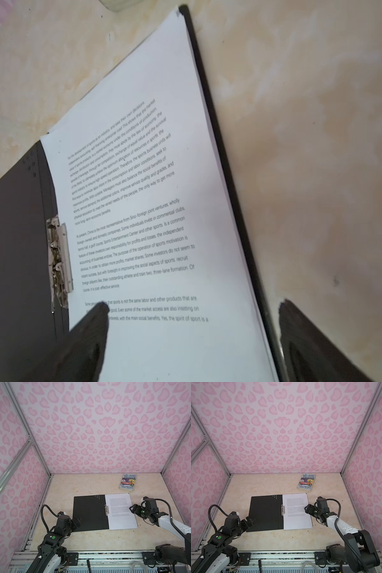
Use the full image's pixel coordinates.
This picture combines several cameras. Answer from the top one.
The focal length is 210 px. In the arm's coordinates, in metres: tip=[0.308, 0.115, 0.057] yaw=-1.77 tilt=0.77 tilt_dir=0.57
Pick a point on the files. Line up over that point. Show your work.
Files: at (152, 198)
Going straight down, the gripper lands at: (235, 279)
Error right in the image ~ -0.068 m
Error up in the image ~ 0.049 m
Image right, in the arm's axes = (cos(yaw), sin(yaw)) = (cos(-1.77), sin(-1.77)) = (-0.198, -0.980)
Image up, in the arm's axes = (-sin(yaw), cos(yaw)) = (0.980, -0.198)
Move = error right * image right + error up * image up = -0.068 * (-0.198, -0.980) + 0.049 * (0.980, -0.198) = (0.061, 0.057) m
Goal = tip + move = (0.308, 0.115) + (0.061, 0.057) = (0.369, 0.172) m
Length of the move = sqrt(0.061**2 + 0.057**2) = 0.083 m
Lined up before moving (within 0.02 m)? 0.083 >= 0.02, so no
